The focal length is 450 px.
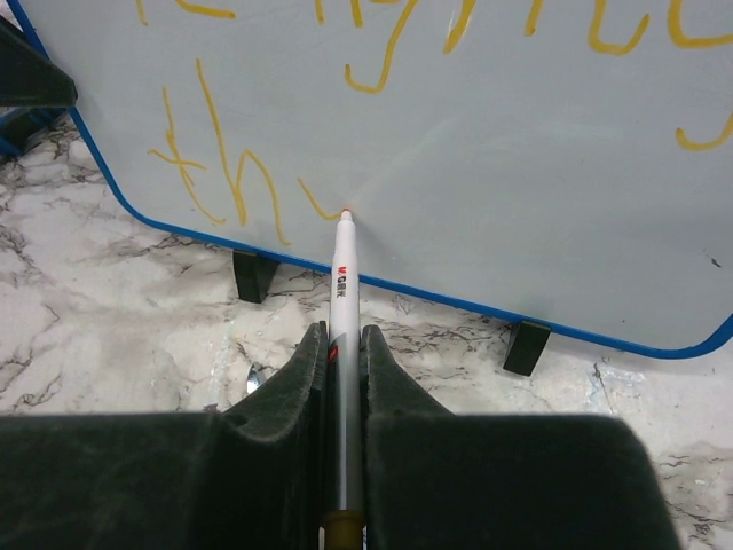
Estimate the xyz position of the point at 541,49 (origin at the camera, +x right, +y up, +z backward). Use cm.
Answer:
(4.8, 6.4, -12.4)

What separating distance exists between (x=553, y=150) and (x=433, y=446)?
0.135 m

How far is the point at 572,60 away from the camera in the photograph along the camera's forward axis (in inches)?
4.89

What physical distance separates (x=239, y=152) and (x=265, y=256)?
2.40 inches

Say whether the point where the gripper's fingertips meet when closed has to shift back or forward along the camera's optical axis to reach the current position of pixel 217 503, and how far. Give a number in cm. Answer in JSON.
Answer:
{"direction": "back", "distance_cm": 10.5}

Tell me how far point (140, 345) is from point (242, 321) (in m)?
0.061

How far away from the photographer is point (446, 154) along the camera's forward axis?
0.158 metres

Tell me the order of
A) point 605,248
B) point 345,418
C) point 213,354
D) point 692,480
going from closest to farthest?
1. point 345,418
2. point 605,248
3. point 692,480
4. point 213,354

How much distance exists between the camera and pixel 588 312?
0.188 metres

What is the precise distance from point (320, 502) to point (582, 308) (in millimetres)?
142

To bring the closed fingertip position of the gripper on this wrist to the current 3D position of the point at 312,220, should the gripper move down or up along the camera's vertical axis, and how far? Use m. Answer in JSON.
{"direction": "up", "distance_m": 0.046}

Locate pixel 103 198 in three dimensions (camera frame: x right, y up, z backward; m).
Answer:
(-0.175, 0.052, -0.292)

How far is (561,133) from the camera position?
13.9cm

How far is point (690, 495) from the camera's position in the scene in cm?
18.9

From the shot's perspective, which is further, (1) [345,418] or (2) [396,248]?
(2) [396,248]

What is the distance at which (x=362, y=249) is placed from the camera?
0.684 ft

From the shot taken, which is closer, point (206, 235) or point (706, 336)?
point (706, 336)

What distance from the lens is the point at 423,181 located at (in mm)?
169

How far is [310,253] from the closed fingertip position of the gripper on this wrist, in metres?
0.085

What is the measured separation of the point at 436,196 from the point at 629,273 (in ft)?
0.256

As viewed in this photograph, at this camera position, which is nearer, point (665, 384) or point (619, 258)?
point (619, 258)

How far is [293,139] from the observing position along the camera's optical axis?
0.178m

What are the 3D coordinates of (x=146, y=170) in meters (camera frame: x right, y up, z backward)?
(-0.112, 0.054, -0.224)

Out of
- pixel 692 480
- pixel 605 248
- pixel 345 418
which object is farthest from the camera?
pixel 692 480

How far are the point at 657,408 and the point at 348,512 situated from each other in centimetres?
18.0

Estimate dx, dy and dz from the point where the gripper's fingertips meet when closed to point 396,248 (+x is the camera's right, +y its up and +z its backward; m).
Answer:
(0.018, 0.033, -0.051)

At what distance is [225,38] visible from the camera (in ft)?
0.520
